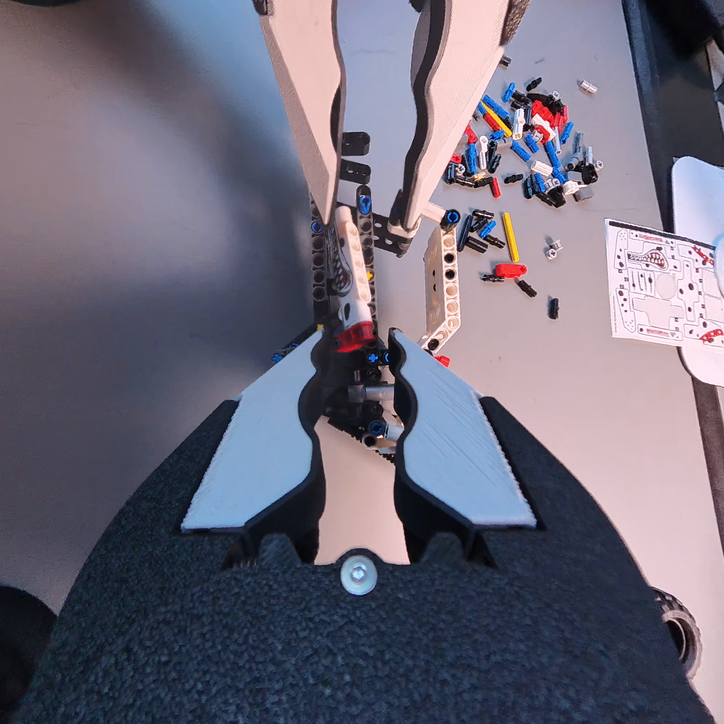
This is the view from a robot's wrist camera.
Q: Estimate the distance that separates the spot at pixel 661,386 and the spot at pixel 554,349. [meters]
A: 0.110
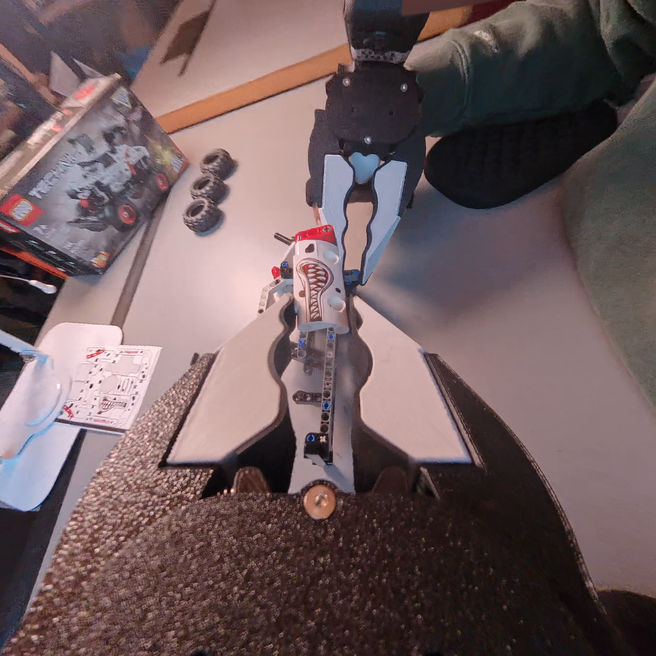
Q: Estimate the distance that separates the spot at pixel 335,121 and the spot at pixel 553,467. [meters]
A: 0.304
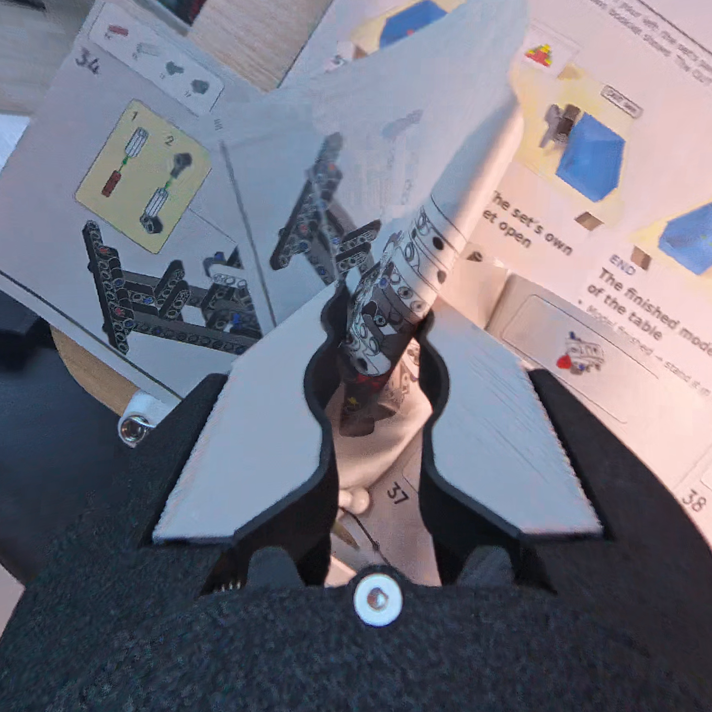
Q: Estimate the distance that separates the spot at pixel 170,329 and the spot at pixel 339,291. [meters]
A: 0.084
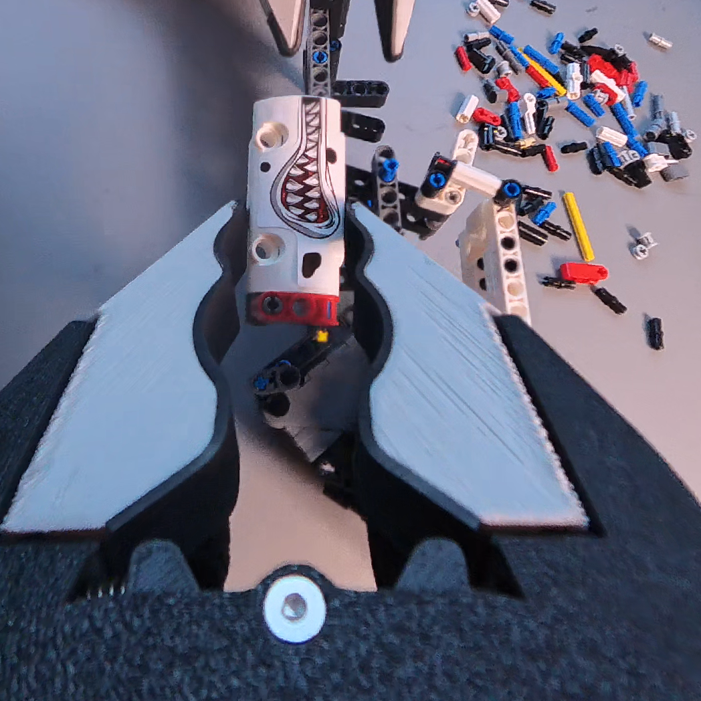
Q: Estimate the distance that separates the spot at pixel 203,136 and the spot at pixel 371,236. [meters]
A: 0.155
